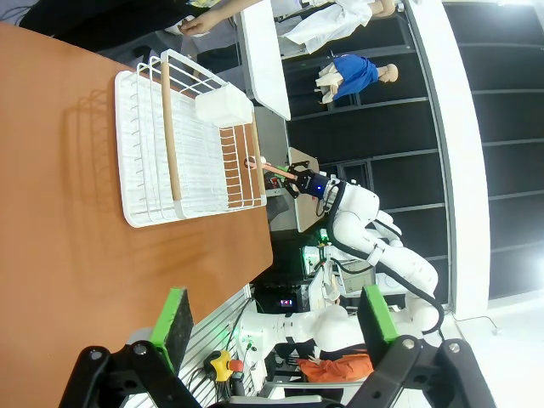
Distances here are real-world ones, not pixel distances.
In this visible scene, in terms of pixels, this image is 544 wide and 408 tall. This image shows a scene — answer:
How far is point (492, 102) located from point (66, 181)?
161.57 inches

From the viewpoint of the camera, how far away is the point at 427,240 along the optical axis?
11.164ft

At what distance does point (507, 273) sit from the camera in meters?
3.04

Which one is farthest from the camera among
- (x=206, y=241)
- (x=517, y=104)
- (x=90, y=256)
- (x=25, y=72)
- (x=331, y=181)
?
(x=517, y=104)

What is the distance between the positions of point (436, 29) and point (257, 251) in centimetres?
365.3

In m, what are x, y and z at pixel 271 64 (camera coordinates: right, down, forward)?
(-0.001, -0.765, 1.514)

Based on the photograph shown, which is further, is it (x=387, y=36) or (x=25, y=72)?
(x=387, y=36)

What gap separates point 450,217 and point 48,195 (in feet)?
12.38

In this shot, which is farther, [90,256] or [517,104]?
[517,104]

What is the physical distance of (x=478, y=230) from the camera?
3.08 meters

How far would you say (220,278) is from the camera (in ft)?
2.75

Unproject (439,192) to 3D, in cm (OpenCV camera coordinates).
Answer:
(199.2, -19.1, 330.3)

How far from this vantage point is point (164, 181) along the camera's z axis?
25.49 inches

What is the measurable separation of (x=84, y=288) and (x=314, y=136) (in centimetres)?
347.2

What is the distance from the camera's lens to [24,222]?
31.5 centimetres

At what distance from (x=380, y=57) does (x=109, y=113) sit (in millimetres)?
3652

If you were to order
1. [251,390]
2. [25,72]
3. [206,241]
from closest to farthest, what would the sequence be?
[25,72], [206,241], [251,390]

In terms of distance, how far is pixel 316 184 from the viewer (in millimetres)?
952

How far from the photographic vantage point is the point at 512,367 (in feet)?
6.47

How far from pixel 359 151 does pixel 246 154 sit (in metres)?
2.75

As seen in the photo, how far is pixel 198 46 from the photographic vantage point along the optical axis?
226.6cm

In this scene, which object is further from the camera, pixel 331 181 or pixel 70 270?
pixel 331 181

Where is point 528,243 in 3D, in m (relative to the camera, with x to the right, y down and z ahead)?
(3.264, 0.445, 2.930)
